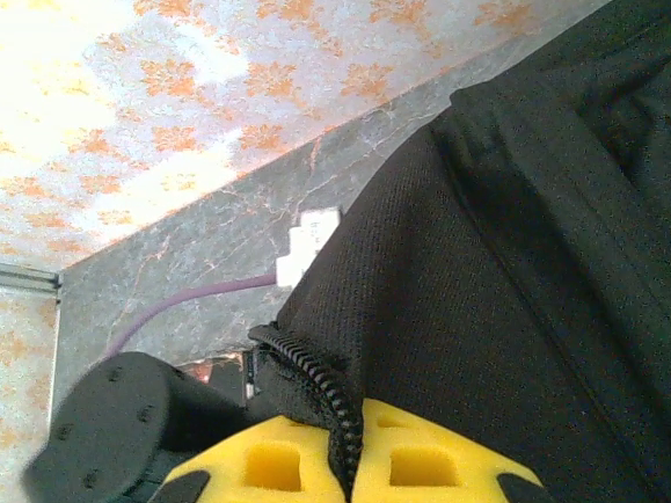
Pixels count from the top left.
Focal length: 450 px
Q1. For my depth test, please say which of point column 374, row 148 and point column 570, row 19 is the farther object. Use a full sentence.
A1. Seen from the camera, of point column 374, row 148 and point column 570, row 19 the further one is point column 374, row 148.

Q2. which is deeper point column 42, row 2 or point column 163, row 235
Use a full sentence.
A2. When point column 42, row 2 and point column 163, row 235 are compared by camera distance, the farther is point column 163, row 235.

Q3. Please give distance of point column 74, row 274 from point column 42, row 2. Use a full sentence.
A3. The actual distance between point column 74, row 274 and point column 42, row 2 is close to 53.0 cm.

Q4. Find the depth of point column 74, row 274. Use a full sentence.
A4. The distance between the lens and point column 74, row 274 is 77.2 cm.

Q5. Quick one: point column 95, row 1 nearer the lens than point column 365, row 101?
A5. Yes.

